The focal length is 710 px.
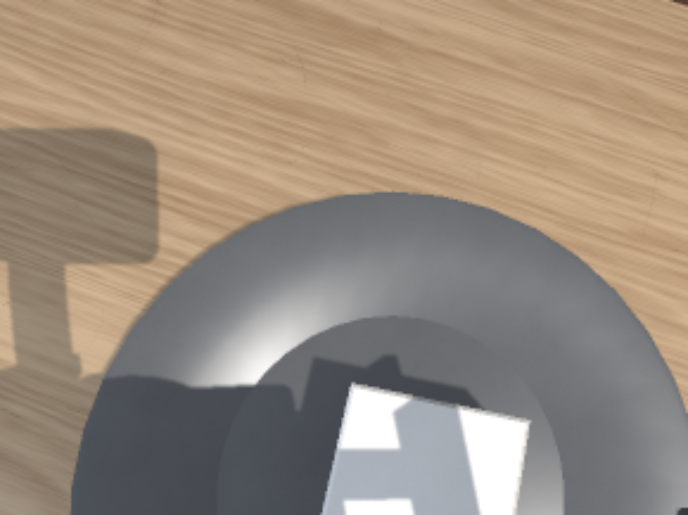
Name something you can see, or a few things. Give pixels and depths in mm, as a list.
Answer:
- plate [259,447]: 286 mm
- block [421,499]: 220 mm

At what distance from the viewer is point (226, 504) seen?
280 millimetres

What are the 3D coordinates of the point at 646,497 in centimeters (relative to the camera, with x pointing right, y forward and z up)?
(11.6, 26.1, -9.2)

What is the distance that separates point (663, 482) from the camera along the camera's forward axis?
0.261 meters

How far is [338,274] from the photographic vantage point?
0.977 feet

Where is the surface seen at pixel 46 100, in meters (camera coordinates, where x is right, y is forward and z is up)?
(-0.134, 0.342, 0.071)

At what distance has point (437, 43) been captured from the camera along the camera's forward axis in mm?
339

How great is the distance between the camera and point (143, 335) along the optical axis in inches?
11.39

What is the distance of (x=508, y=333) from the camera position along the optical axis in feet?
0.948

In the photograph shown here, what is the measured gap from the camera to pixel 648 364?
10.71 inches

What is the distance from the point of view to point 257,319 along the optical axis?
0.968 feet
